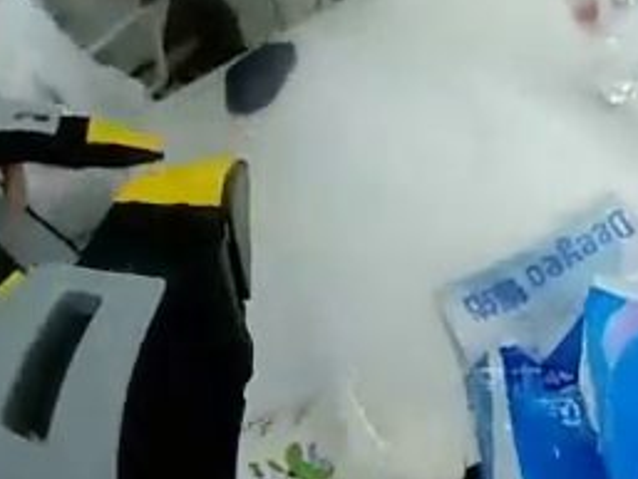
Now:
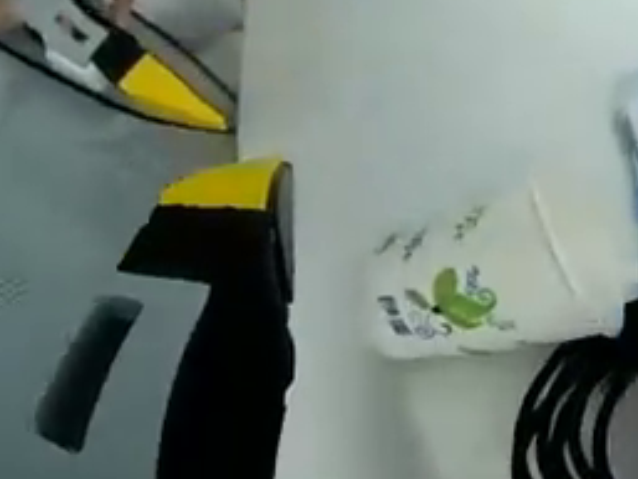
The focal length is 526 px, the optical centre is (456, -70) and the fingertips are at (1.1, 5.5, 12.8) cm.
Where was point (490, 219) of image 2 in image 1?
[319, 410]
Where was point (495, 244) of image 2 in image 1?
[325, 429]
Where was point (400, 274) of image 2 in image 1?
[261, 447]
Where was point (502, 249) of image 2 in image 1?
[331, 433]
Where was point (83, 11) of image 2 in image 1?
out of view
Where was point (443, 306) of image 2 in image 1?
[295, 471]
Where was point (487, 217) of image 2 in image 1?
[317, 408]
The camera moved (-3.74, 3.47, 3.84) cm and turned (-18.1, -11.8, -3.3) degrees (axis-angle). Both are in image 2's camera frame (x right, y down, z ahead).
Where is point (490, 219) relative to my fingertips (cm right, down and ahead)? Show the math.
In image 1: (319, 410)
Lens distortion: too large to triangulate
Depth ~ 14.2 cm
Right of the camera ~ 1.0 cm
Down from the camera ~ 8.8 cm
From the fingertips = (right, down, depth) - fingertips = (1.0, 8.8, 14.2) - (1.1, 5.5, 12.8) = (-0.1, 3.3, 1.4) cm
Between the fingers? no
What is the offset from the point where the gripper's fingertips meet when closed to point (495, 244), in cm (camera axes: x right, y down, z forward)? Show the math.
In image 1: (325, 429)
Lens distortion: too large to triangulate
Depth ~ 13.6 cm
Right of the camera ~ 1.1 cm
Down from the camera ~ 9.4 cm
From the fingertips = (right, down, depth) - fingertips = (1.1, 9.4, 13.6) - (1.1, 5.5, 12.8) = (0.0, 3.9, 0.8) cm
Between the fingers? no
